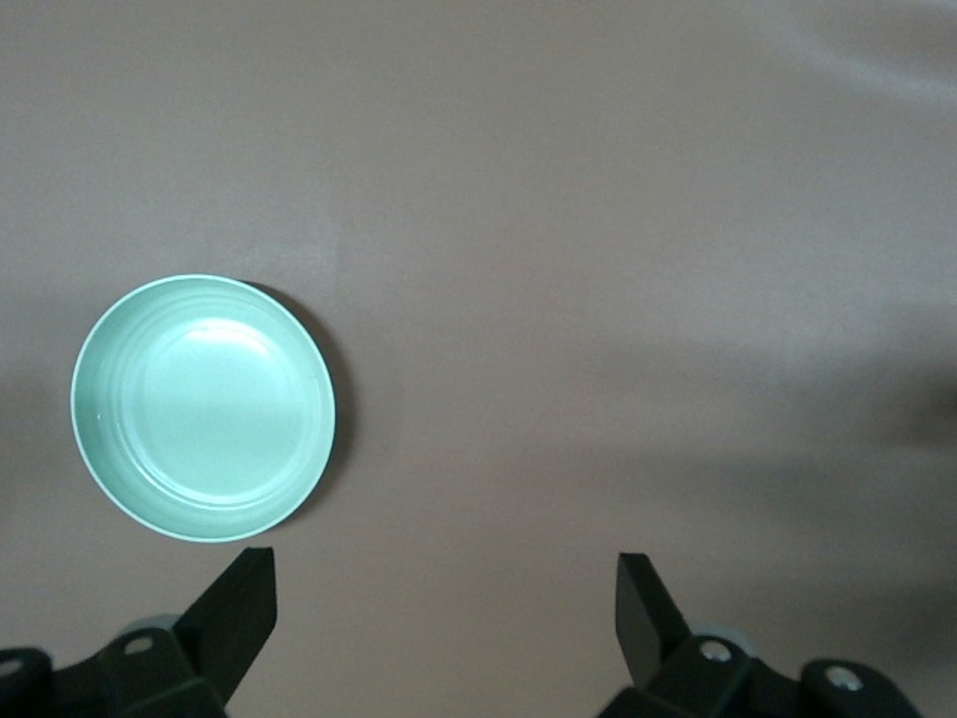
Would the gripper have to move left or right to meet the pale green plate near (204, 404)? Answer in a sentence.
In this image, the pale green plate near (204, 404) sits on the gripper's left.

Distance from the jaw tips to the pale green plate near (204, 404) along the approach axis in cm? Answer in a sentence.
Looking down the gripper's axis, the fingertips are behind the pale green plate near (204, 404) by 27.9 centimetres.

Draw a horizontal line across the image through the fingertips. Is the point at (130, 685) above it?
No.

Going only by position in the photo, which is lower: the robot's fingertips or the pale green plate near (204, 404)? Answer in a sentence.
The robot's fingertips are lower in the photo.

